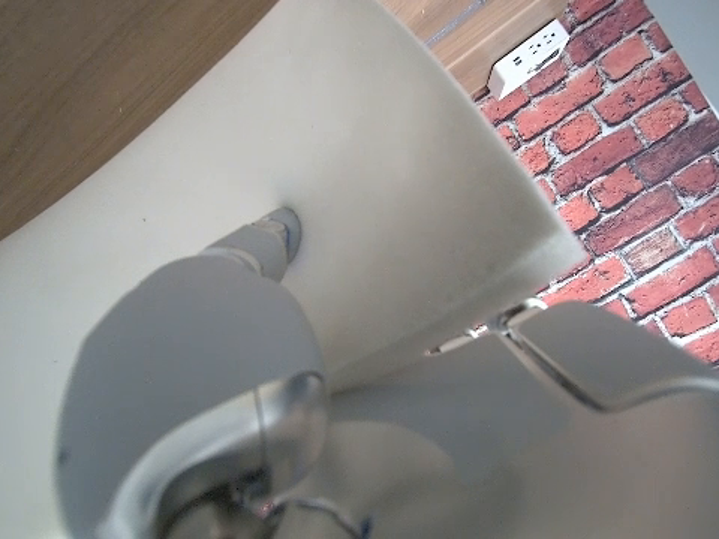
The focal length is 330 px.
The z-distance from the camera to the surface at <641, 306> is seventy-eight centimetres.
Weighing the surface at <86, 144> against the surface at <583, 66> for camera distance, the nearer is the surface at <86, 144>.
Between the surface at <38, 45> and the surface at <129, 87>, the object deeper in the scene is the surface at <129, 87>.
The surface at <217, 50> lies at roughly thirty-four centimetres from the camera.
